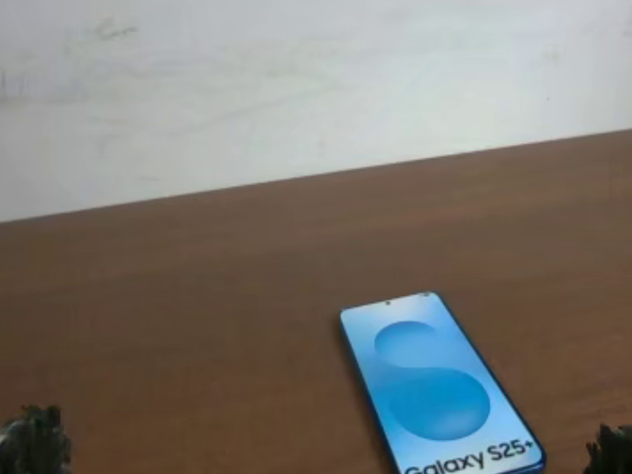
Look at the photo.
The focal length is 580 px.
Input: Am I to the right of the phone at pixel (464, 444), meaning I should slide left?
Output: no
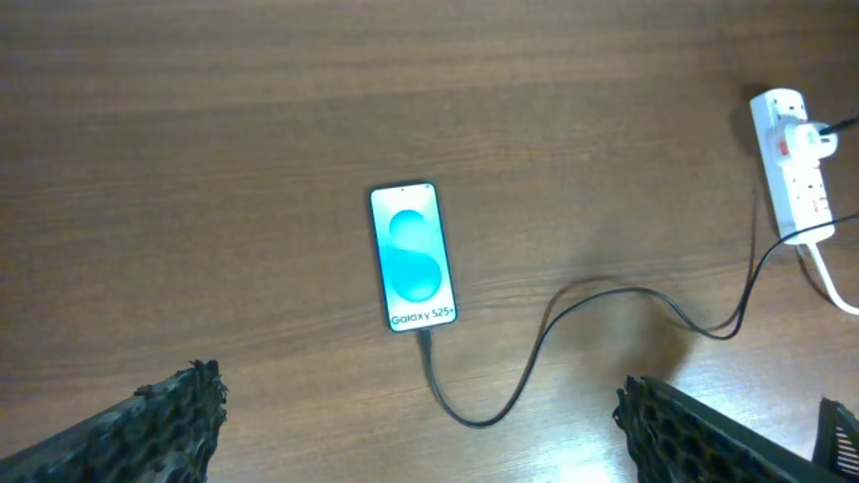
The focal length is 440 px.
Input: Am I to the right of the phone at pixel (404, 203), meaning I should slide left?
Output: yes
